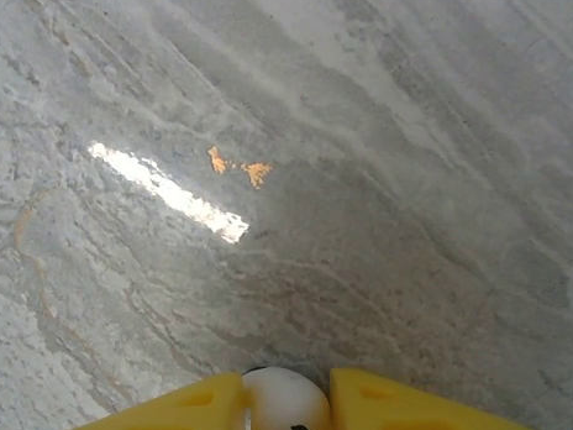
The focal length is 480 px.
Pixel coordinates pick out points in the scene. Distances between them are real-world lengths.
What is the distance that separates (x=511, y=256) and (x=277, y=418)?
0.050 metres

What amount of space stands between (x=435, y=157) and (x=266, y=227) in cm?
3.2

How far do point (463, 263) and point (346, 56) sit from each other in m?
0.040

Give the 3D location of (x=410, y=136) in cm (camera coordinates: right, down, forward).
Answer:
(2.0, -1.3, 7.8)

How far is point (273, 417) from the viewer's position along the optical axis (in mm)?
88

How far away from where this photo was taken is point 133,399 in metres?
0.109

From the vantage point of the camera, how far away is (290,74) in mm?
79

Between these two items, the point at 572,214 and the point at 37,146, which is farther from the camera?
the point at 37,146

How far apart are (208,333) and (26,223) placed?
4.5 cm

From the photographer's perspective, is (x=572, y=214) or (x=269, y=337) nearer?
(x=572, y=214)

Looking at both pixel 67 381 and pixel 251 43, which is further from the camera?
pixel 67 381

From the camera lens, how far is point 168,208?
3.64 inches

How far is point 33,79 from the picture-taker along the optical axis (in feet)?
0.300

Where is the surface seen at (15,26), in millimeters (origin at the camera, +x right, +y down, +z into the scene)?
(-51, -35, 89)

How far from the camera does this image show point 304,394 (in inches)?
3.53

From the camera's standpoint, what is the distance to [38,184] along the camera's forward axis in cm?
9.8

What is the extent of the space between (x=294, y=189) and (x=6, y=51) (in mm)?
62

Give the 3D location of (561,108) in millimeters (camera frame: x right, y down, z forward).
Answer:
(41, -16, 71)

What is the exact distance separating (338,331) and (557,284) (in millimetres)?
38

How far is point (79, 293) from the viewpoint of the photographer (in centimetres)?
10.4

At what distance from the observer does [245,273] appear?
0.092m
